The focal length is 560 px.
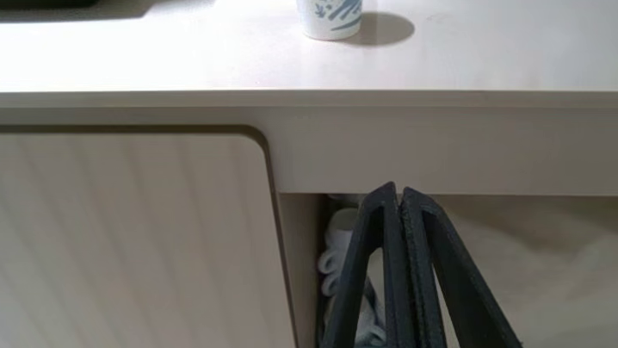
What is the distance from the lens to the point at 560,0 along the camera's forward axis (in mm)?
542

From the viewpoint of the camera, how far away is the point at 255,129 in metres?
0.460

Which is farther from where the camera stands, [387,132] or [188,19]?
[188,19]

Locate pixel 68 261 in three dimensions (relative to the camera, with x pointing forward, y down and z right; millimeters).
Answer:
(566, 87, -236)

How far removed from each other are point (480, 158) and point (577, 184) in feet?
0.290

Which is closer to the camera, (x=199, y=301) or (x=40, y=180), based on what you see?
(x=40, y=180)

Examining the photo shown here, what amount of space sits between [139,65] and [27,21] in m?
0.173

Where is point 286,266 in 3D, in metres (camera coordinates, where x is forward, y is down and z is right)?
(0.546, 0.090, -0.021)

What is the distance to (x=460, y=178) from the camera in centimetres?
46.9

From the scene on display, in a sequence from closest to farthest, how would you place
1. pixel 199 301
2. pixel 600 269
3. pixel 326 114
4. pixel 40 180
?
pixel 326 114
pixel 40 180
pixel 199 301
pixel 600 269

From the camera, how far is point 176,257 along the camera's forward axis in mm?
545

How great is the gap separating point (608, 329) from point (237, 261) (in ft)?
1.601

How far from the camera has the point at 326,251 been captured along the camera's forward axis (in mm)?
785

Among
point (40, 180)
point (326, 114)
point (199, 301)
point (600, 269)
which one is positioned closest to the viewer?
point (326, 114)

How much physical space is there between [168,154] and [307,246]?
0.274m

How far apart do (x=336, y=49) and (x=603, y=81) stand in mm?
211

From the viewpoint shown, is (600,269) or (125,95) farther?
(600,269)

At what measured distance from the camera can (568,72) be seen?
16.70 inches

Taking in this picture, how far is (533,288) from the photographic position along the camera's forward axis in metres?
0.686

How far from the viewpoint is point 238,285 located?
0.561 metres

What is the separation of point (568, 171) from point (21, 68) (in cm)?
46.0

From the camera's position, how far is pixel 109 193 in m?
0.504

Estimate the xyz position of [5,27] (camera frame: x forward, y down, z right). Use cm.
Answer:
(56.6, -13.6, -28.4)
